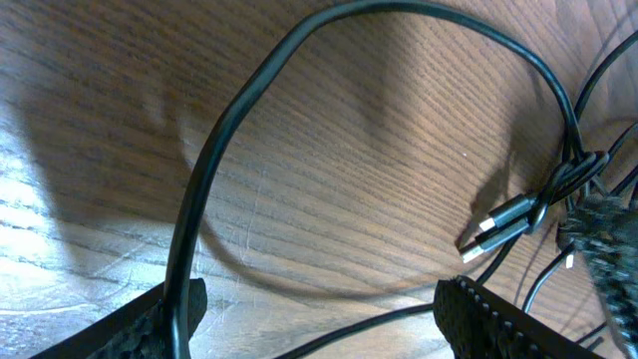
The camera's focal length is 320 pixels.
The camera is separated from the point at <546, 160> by 21 centimetres.
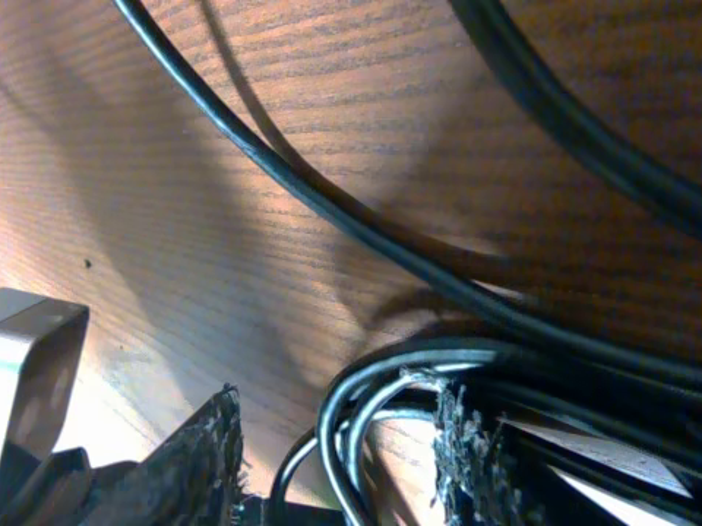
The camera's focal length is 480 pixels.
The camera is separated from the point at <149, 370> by 22 centimetres.
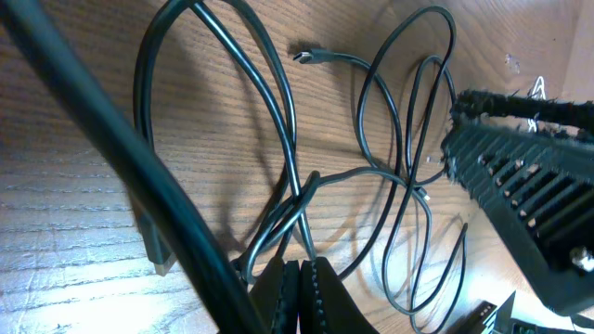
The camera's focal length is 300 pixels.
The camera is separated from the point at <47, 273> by 11 centimetres.
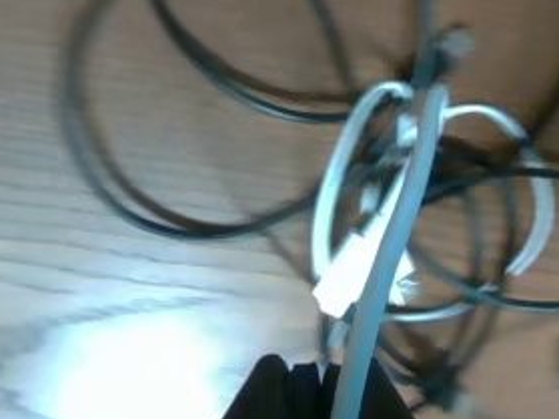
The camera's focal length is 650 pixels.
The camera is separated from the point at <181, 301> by 28 centimetres.
